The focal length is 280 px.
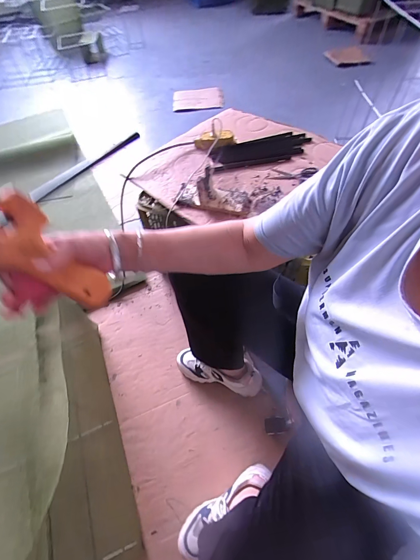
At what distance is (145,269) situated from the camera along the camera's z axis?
0.409 m

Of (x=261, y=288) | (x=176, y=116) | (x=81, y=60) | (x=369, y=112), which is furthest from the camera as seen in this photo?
(x=81, y=60)

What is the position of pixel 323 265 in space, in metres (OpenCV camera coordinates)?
(0.160, -0.021, 0.391)

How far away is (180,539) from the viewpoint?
620mm

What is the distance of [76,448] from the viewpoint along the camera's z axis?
0.723m

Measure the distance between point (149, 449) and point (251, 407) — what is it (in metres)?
0.303

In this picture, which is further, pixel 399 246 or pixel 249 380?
pixel 249 380

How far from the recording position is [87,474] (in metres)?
0.691

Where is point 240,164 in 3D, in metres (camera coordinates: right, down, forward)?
(0.097, -0.364, 0.871)

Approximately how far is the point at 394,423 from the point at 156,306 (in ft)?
2.716

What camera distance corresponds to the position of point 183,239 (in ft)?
1.361

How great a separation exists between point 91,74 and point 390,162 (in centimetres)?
257.2

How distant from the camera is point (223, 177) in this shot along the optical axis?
33.28 inches

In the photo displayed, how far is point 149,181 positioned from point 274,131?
46.5 cm

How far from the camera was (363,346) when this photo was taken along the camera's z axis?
0.961 ft

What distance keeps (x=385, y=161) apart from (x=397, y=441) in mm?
255

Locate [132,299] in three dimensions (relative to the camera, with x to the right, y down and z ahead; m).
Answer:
(-0.279, 0.069, 1.003)

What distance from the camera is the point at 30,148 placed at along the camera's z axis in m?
1.382

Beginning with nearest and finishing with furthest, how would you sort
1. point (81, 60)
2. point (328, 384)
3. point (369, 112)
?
1. point (328, 384)
2. point (369, 112)
3. point (81, 60)

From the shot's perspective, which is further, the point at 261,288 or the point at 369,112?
the point at 369,112

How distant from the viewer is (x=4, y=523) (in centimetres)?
38.4

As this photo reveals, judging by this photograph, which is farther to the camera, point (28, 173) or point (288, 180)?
point (28, 173)

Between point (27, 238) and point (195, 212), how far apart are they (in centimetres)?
51.4
